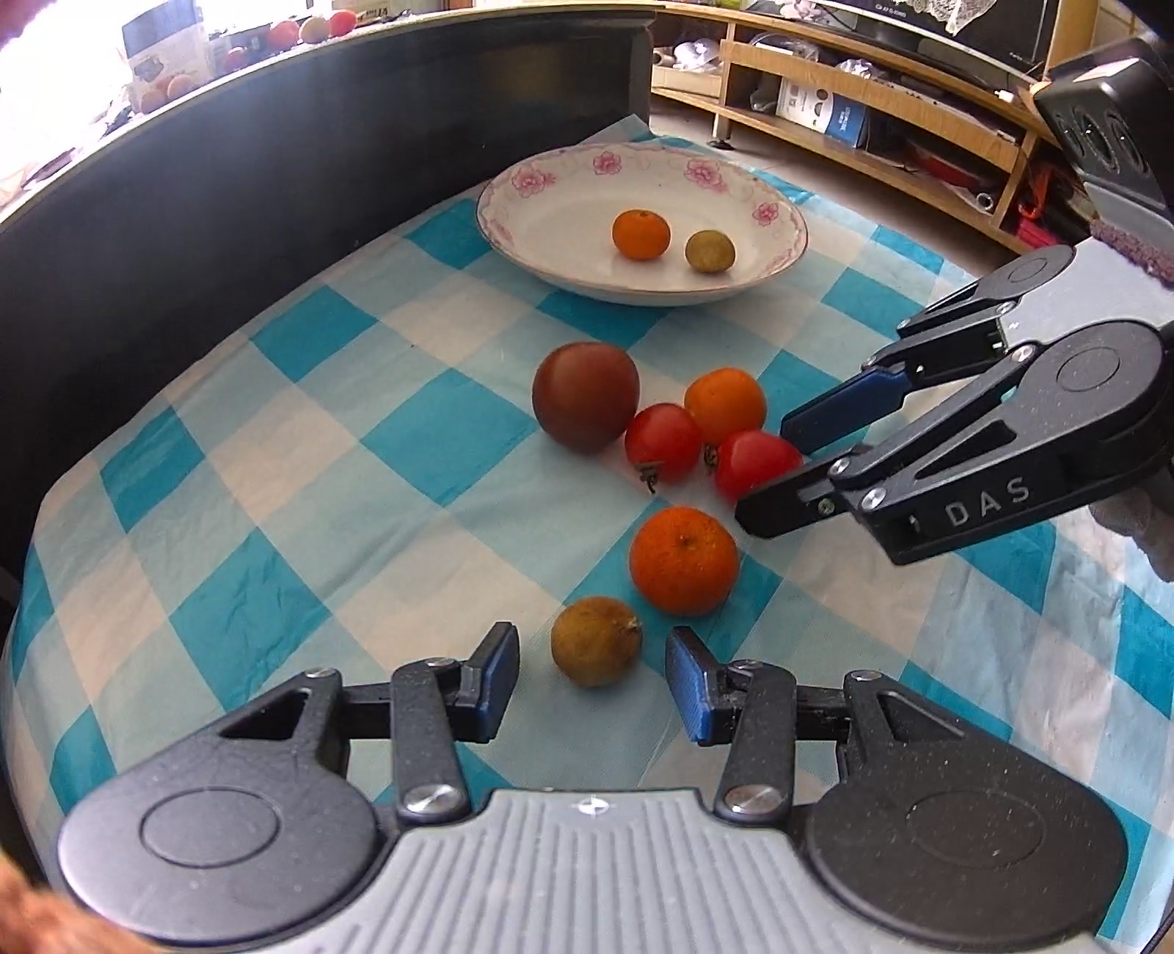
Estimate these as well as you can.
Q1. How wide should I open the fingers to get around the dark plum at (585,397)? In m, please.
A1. 0.039 m

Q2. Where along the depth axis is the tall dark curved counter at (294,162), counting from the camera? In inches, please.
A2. 8.8 in

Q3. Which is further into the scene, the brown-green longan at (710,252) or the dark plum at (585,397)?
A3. The brown-green longan

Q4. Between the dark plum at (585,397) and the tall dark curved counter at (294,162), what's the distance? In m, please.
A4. 0.226 m

